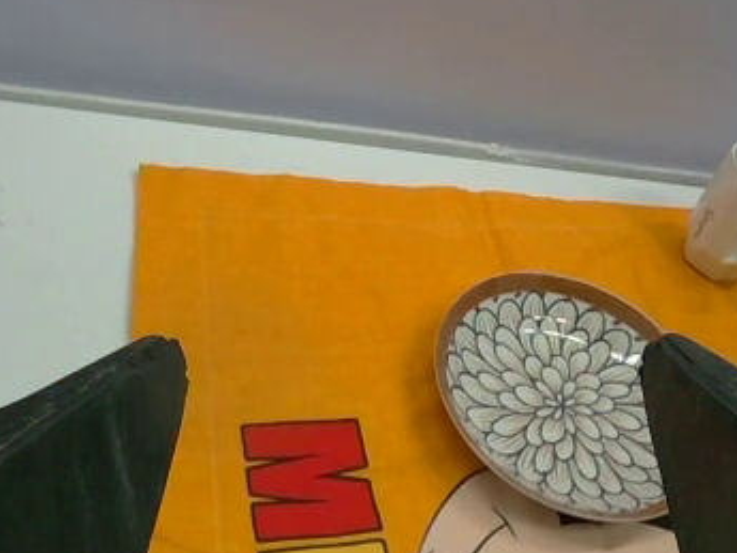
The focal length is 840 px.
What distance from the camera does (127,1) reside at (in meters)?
0.667

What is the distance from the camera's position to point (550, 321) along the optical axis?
0.625m

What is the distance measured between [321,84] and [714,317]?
400mm

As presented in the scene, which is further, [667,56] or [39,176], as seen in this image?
[667,56]

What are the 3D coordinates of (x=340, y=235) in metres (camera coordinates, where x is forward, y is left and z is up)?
(0.655, 0.020, 0.032)

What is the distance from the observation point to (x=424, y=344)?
0.596m

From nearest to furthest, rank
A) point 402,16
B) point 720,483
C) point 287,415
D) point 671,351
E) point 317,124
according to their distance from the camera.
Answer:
point 720,483 → point 671,351 → point 287,415 → point 402,16 → point 317,124

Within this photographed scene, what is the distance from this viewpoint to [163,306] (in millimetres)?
566

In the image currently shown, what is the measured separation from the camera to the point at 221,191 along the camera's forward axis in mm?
659

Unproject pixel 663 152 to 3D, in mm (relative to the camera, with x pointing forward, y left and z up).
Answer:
(852, -310, 130)

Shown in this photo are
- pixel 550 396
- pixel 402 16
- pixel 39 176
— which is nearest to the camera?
pixel 550 396

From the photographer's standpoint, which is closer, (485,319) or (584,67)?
(485,319)

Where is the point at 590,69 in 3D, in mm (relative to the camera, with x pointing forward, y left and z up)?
(762, -208, 194)

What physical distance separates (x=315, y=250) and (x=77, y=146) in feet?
0.658

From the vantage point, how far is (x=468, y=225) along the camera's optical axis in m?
0.701

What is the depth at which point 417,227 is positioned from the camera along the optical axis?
683 millimetres

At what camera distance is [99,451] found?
11.9 cm

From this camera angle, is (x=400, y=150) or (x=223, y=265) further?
(x=400, y=150)

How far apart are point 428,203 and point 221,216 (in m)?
0.175

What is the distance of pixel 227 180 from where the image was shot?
669mm

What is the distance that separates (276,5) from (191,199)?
6.97 inches

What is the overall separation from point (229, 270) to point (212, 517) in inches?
7.46

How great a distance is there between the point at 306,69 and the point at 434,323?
26.5 centimetres
